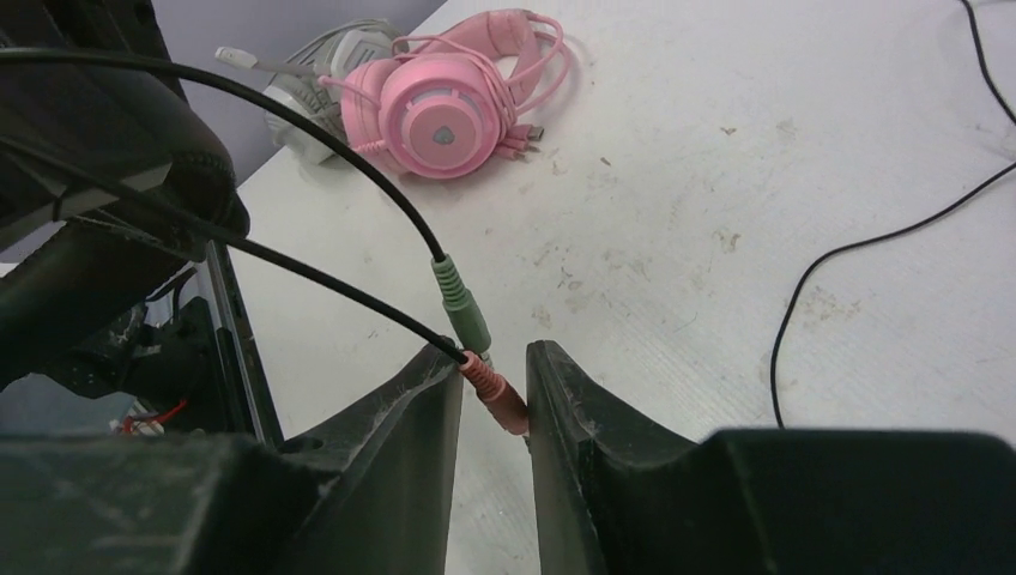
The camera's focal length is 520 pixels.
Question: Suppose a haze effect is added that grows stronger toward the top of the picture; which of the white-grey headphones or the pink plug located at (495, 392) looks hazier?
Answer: the white-grey headphones

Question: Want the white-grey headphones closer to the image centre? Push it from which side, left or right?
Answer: left

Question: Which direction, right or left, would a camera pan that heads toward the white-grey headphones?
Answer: left

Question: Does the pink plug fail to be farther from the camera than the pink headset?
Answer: yes

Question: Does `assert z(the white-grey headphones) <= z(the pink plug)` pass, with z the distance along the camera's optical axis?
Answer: no

